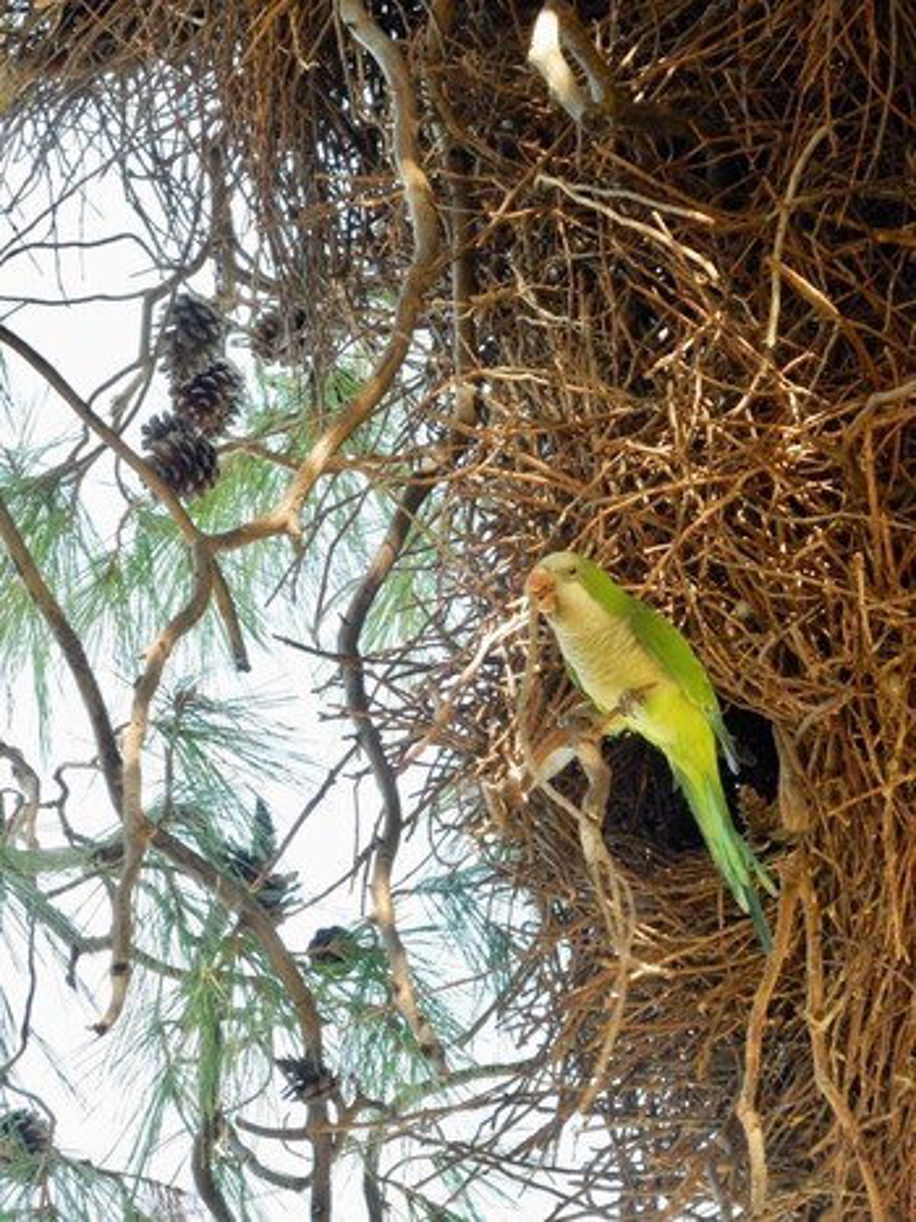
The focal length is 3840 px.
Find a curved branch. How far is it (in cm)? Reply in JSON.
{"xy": [132, 775], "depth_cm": 236.7}
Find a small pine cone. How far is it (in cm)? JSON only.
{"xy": [189, 336], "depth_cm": 280.0}
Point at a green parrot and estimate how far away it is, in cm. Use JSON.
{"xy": [652, 699], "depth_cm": 242.4}
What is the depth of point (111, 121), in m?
2.952
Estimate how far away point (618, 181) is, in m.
2.569
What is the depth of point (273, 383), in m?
3.106
